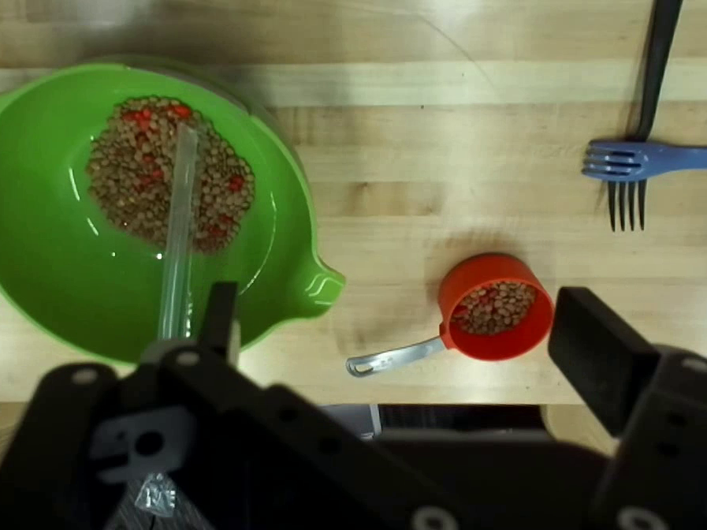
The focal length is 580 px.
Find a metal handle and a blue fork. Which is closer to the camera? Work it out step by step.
Metal handle: at (373, 363), depth: about 42.8 cm
Blue fork: at (619, 162), depth: about 36.4 cm
Depths: 36.4 < 42.8
Closer: blue fork
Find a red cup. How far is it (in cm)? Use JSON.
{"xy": [482, 270], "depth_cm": 39.7}
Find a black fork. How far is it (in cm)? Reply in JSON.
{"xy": [660, 14], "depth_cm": 32.6}
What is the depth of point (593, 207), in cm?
39.2
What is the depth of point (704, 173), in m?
0.378
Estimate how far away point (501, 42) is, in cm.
33.8
